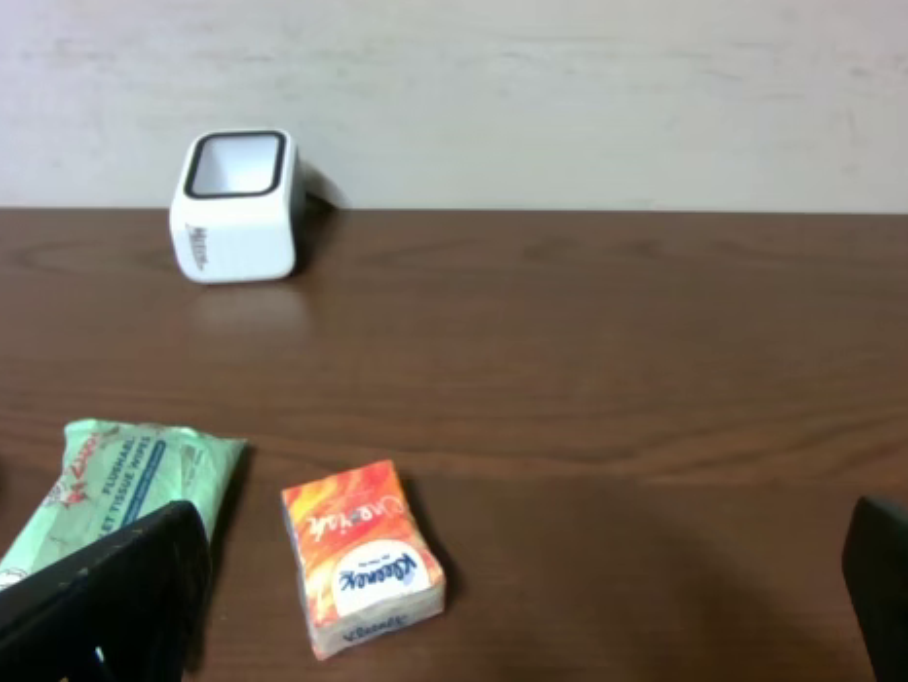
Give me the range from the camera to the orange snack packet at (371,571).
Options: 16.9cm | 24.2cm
24.2cm
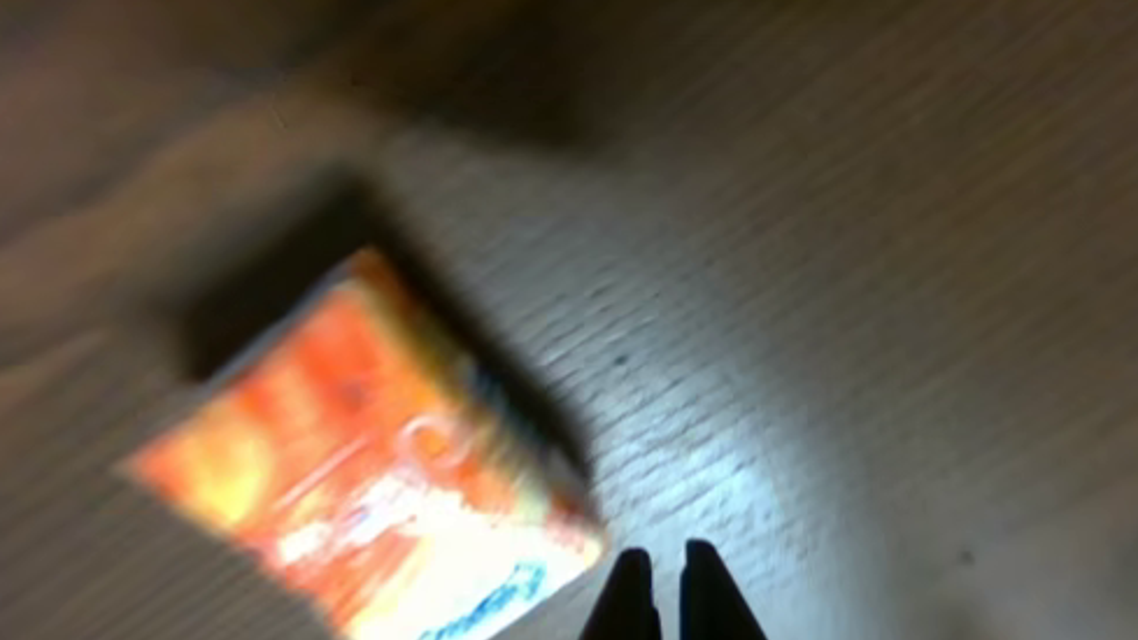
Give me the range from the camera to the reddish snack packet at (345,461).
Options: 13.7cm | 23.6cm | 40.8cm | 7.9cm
13.7cm
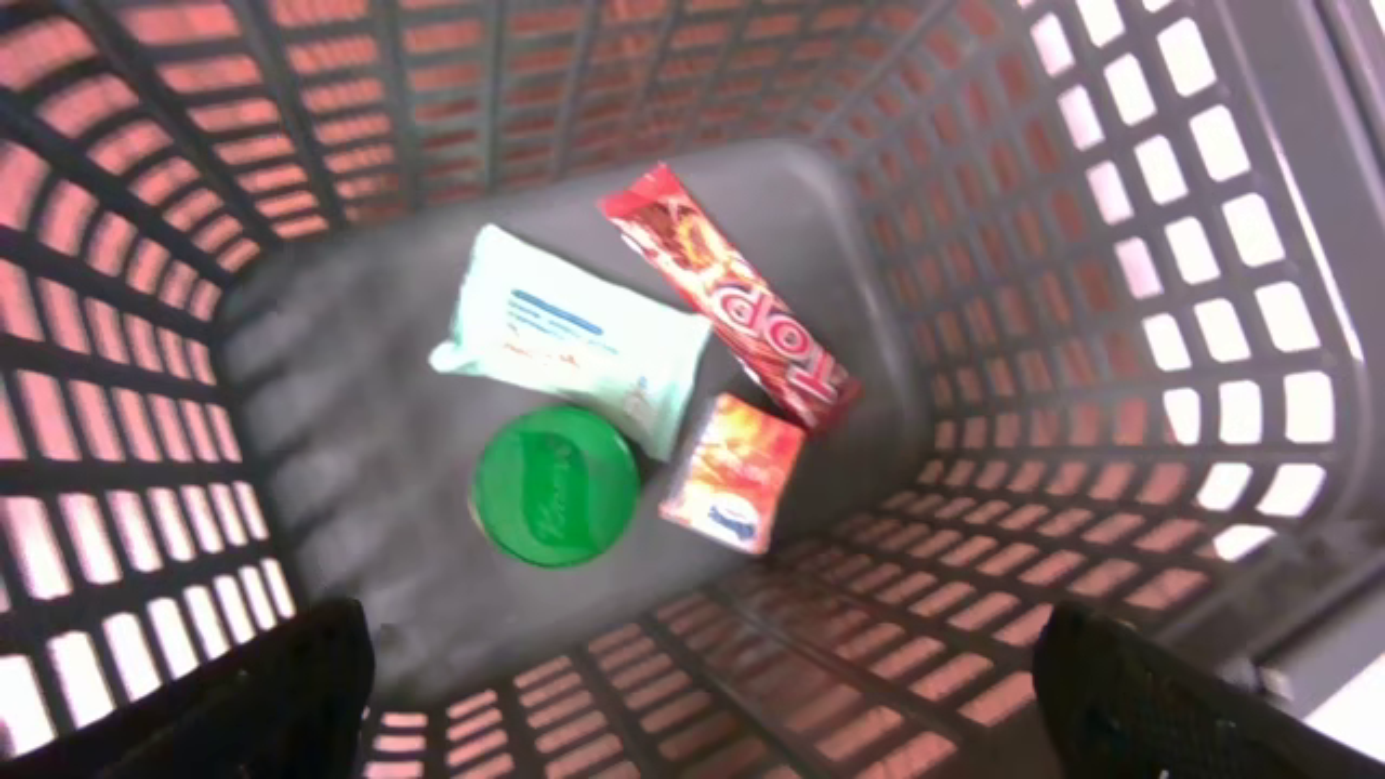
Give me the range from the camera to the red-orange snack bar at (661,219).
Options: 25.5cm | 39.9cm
39.9cm
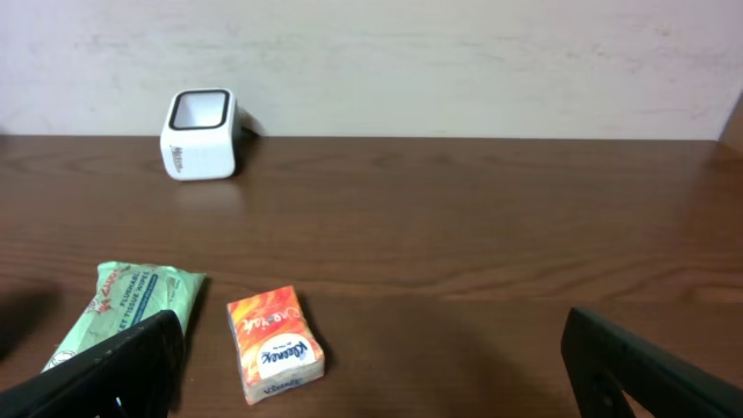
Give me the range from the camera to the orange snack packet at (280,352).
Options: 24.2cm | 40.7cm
24.2cm
